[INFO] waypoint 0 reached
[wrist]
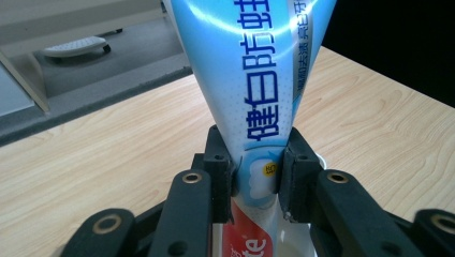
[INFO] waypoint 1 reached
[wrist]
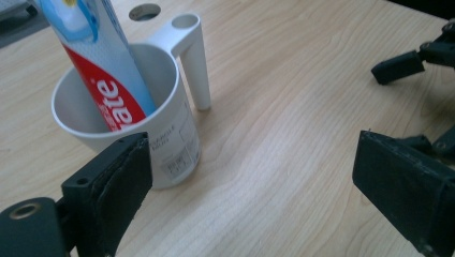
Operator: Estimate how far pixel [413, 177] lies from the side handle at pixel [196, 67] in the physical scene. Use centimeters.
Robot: About 16.1 centimeters.
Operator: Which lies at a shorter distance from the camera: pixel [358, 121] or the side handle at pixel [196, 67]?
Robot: The side handle at pixel [196, 67].
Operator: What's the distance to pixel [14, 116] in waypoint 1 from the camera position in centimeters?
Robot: About 25.6 centimeters.
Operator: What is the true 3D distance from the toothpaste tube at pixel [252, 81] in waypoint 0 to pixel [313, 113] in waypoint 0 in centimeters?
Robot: About 29.6 centimeters.
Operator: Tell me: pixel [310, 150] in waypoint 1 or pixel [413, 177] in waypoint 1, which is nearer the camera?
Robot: Pixel [413, 177] in waypoint 1.
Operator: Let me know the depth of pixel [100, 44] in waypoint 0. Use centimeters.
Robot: About 166.9 centimeters.
